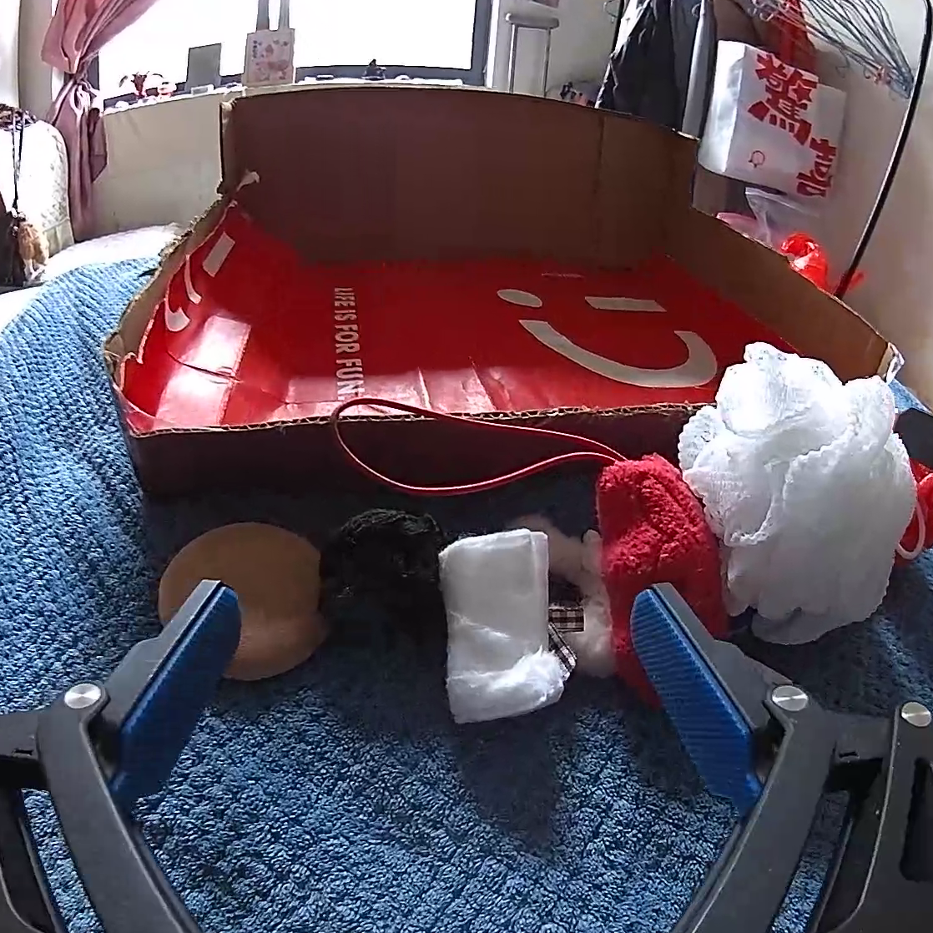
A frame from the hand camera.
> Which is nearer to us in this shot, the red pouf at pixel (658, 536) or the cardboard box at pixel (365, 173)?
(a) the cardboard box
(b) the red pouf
(b)
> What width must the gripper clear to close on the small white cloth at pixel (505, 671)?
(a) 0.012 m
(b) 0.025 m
(b)
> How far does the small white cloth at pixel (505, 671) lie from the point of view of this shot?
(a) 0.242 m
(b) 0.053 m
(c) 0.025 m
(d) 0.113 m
(d)
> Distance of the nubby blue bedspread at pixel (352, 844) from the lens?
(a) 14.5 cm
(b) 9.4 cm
(b)
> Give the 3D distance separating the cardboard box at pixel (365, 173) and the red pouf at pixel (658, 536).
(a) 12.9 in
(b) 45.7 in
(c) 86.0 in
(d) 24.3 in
(a)
